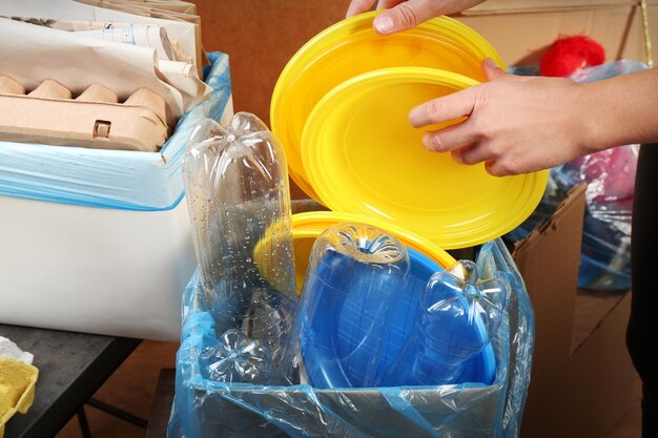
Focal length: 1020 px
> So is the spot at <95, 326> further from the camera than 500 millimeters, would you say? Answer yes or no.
yes
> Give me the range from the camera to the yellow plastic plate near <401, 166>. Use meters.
It's 1.022 meters away.
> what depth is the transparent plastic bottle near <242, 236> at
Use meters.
The camera is 0.921 meters from the transparent plastic bottle near <242, 236>.
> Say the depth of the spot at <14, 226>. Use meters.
0.928 meters, roughly.
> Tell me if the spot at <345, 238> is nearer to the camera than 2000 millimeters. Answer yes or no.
yes
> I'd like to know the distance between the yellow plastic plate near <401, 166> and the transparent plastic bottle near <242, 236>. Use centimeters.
Roughly 19.4 centimeters in a straight line.
